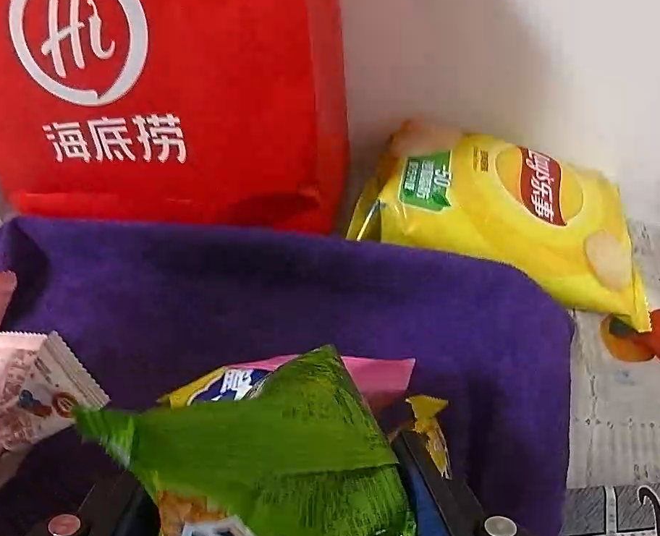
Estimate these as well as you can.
Note to self: check how much farther the surface at column 393, row 238 is from the camera than the surface at column 282, row 127.
[1] 2.8 cm [2] 4.4 cm
Answer: [2] 4.4 cm
distance camera the surface at column 9, row 22
[1] 2.2 cm [2] 15.4 cm [3] 4.3 cm [4] 8.1 cm
Answer: [2] 15.4 cm
Using depth, how far is the surface at column 498, row 456 from the surface at column 472, row 479?
[1] 1.4 cm [2] 2.9 cm [3] 5.8 cm
Answer: [1] 1.4 cm
How much farther from the camera is the surface at column 453, row 217 than the surface at column 498, row 456?
[1] 4.5 cm [2] 6.9 cm [3] 3.0 cm
Answer: [2] 6.9 cm
